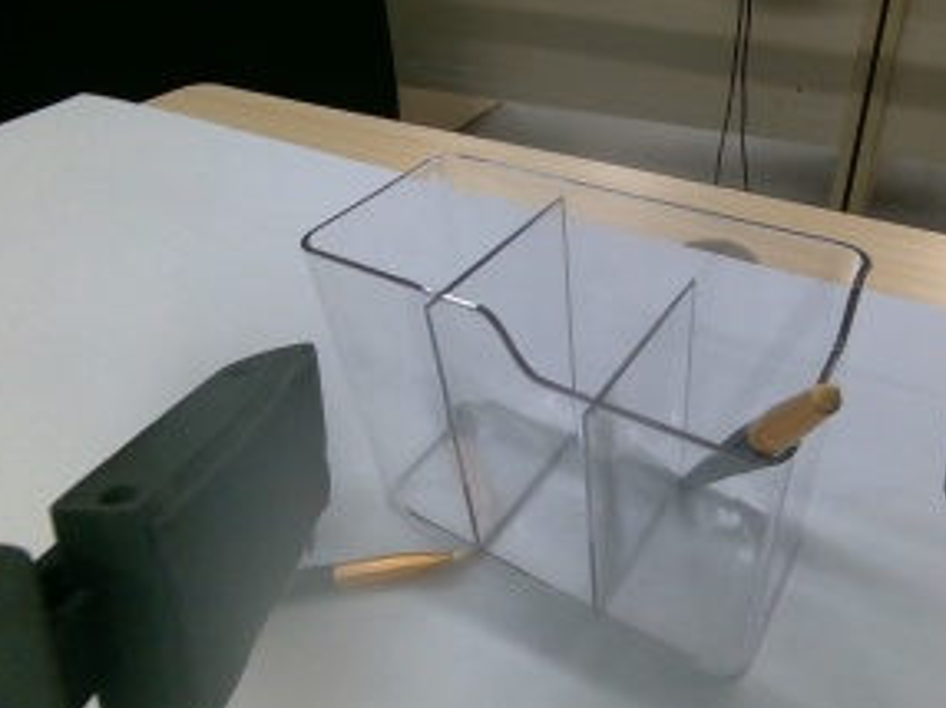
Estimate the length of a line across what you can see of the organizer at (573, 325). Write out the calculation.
Physical span ~ 11.2 cm
Edges: (511, 567), (601, 190)
Apparent span = sqrt((601 - 511)**2 + (567 - 190)**2) = 388 px
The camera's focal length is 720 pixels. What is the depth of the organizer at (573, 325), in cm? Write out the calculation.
Depth = focal length * physical span / apparent span = 720 * 11.2 / 388 = 20.8 cm
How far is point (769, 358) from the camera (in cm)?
19.6
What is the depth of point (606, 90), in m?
1.571
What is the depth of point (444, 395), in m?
0.181
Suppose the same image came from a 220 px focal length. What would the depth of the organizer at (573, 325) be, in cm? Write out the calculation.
Depth = focal length * physical span / apparent span = 220 * 11.2 / 388 = 6.4 cm
